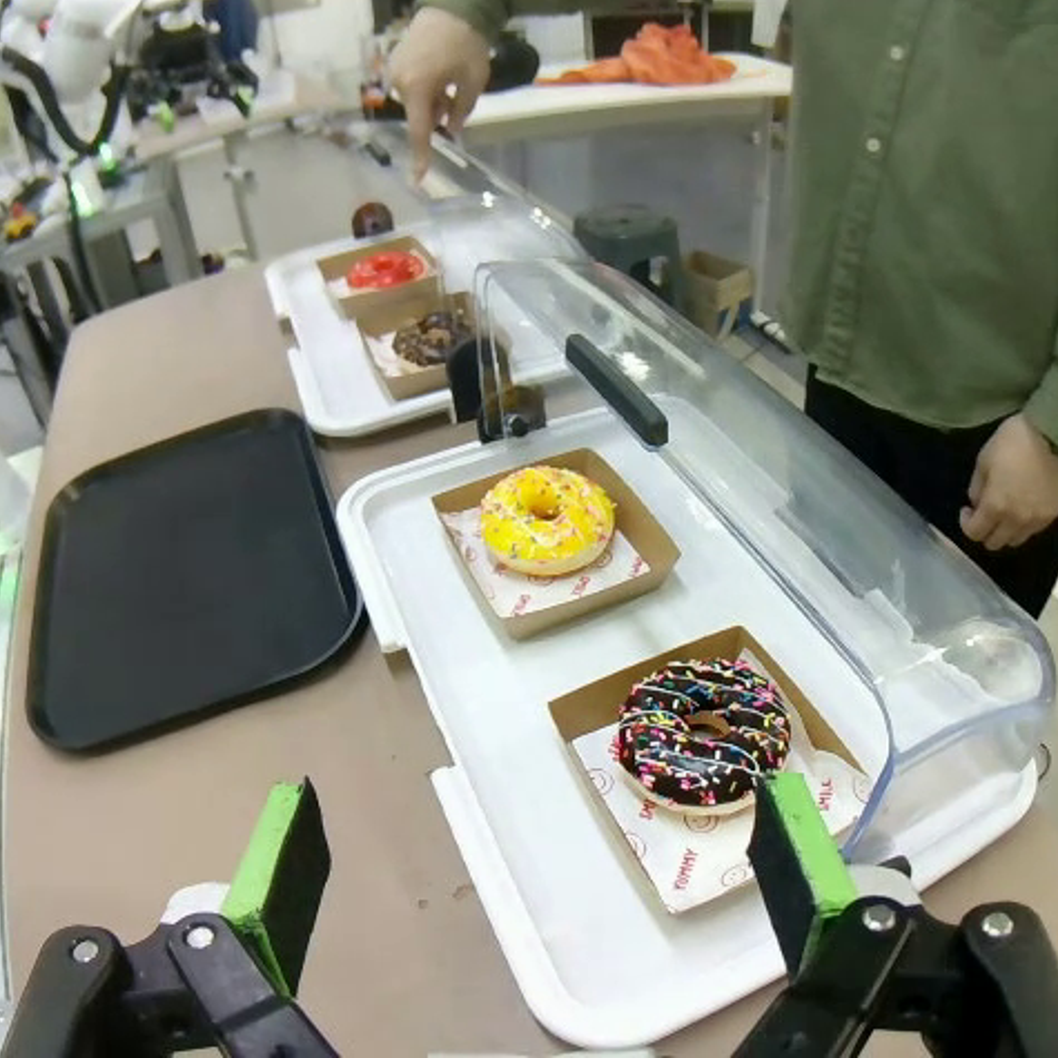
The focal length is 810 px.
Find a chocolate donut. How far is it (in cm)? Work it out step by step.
Pixel: (704, 725)
Endpoints: (618, 736), (789, 736)
Size in the image = 789 - 618 = 171 px
Real size ≈ 9.2 cm
Depth = focal length · real size / size in the image = 810 · 9.2 / 171 = 43.6 cm
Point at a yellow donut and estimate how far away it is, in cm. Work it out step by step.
Pixel: (546, 517)
Endpoints: (482, 521), (613, 521)
Size in the image = 613 - 482 = 131 px
Real size ≈ 9.0 cm
Depth = focal length · real size / size in the image = 810 · 9.0 / 131 = 55.6 cm
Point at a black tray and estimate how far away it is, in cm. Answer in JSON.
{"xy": [194, 584], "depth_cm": 56.8}
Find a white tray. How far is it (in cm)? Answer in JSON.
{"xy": [611, 970], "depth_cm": 35.5}
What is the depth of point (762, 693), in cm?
43.1
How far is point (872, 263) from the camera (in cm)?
57.8
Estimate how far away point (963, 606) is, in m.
0.306
